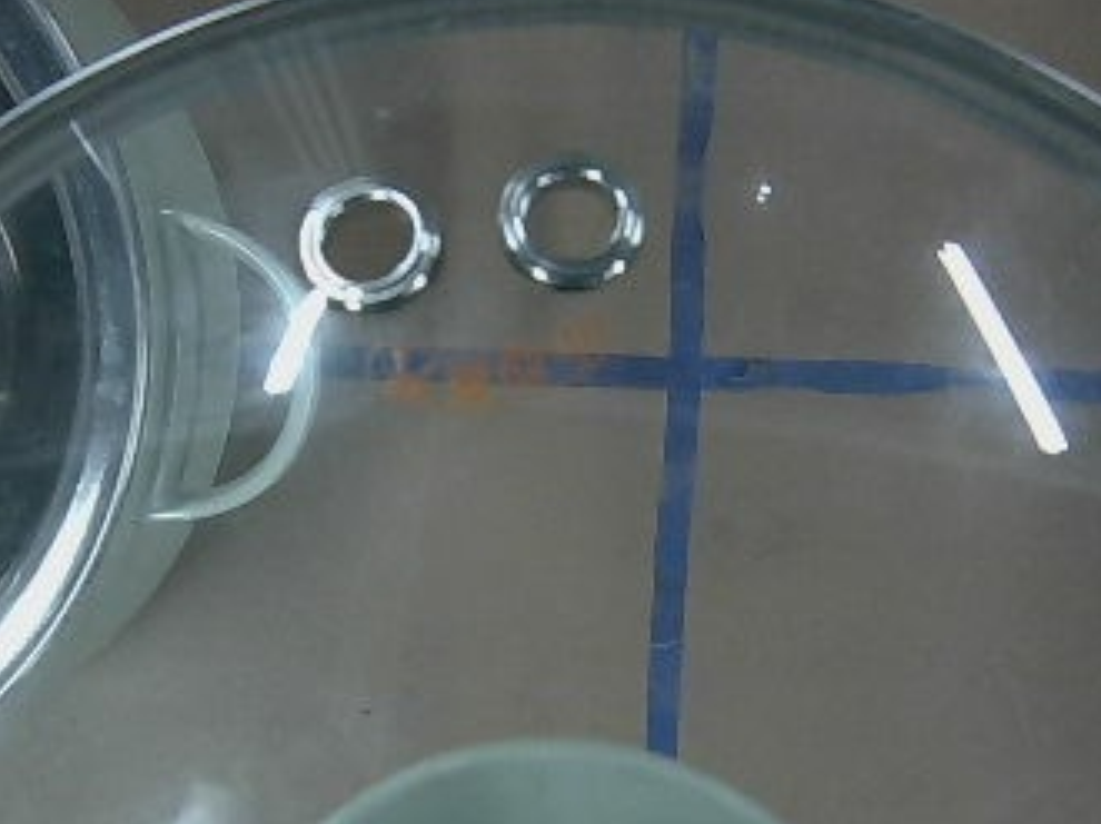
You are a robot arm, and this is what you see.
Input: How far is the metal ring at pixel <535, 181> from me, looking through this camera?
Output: 0.44 metres
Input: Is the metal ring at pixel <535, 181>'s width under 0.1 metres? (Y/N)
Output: Y
